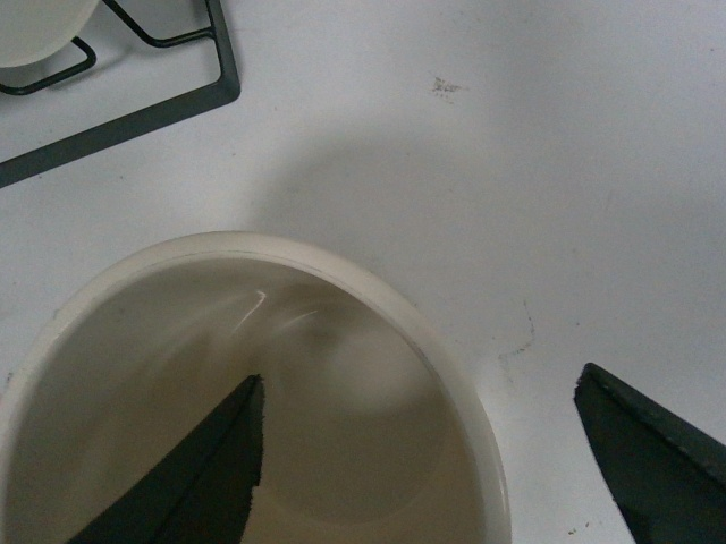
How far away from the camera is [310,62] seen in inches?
6.84

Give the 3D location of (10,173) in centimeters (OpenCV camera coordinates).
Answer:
(-14.9, -4.4, 18.9)

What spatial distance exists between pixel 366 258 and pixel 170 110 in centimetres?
9.8

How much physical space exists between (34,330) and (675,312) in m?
0.239

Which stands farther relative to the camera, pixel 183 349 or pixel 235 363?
pixel 235 363

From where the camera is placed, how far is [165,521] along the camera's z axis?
63 millimetres

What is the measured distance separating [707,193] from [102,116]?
0.227 metres

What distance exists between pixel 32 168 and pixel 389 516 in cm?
19.8

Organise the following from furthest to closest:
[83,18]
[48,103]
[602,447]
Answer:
[48,103] → [83,18] → [602,447]

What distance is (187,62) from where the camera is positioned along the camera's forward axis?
0.180 meters

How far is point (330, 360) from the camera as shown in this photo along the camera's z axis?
15.7 centimetres

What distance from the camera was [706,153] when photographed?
0.146 metres

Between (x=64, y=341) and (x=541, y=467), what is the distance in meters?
0.138

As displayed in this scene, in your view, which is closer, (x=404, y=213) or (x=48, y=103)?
(x=404, y=213)

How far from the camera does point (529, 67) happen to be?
15.8 cm

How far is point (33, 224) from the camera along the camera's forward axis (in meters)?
0.190

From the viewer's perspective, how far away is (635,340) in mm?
144

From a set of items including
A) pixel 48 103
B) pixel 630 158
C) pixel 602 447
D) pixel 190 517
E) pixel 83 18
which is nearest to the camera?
pixel 190 517

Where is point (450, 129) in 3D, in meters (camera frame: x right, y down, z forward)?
(0.031, -0.053, 0.161)

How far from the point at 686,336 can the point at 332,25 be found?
6.54 inches

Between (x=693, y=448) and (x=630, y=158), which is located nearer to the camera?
(x=693, y=448)

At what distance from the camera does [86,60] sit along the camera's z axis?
175 millimetres

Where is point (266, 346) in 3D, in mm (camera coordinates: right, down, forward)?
(-34, 24, 159)
